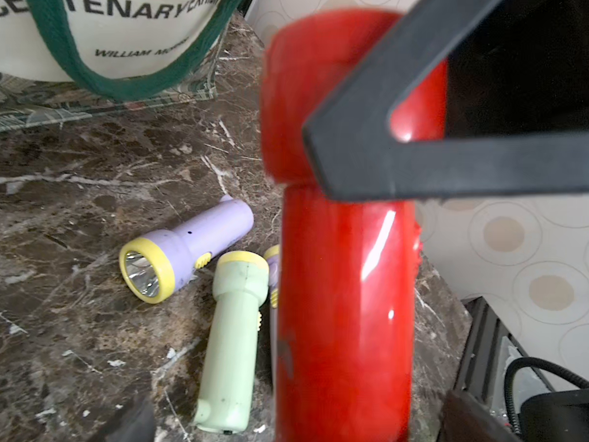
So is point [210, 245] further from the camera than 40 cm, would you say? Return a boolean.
False
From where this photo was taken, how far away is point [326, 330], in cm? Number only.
6.8
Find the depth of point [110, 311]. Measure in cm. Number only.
23.2
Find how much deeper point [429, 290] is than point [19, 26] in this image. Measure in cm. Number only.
32.3
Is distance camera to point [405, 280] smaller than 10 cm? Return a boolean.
True
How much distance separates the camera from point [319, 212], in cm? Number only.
6.6
